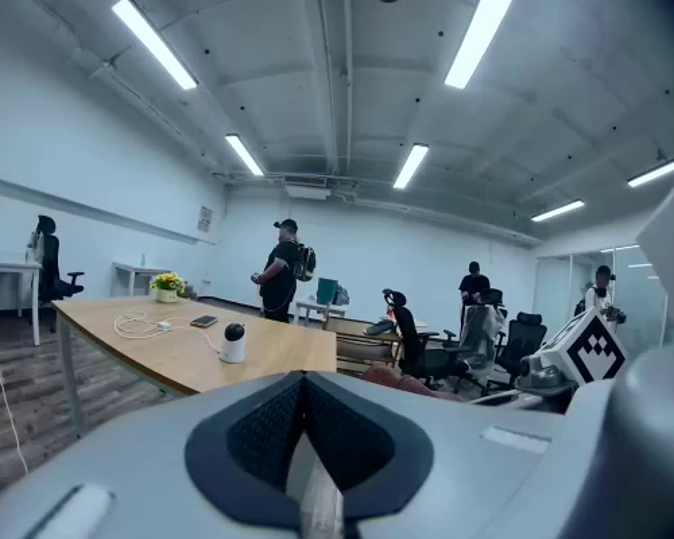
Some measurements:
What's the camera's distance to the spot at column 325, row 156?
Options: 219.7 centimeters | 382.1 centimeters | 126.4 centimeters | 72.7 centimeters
382.1 centimeters
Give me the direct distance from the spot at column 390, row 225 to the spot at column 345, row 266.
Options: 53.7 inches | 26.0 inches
53.7 inches
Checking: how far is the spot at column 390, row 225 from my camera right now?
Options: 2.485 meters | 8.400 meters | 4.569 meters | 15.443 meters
4.569 meters
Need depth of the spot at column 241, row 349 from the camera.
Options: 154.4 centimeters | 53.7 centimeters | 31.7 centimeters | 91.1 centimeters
53.7 centimeters
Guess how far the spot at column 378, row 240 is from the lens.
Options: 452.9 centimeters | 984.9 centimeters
452.9 centimeters
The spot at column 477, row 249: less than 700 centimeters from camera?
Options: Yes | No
Yes
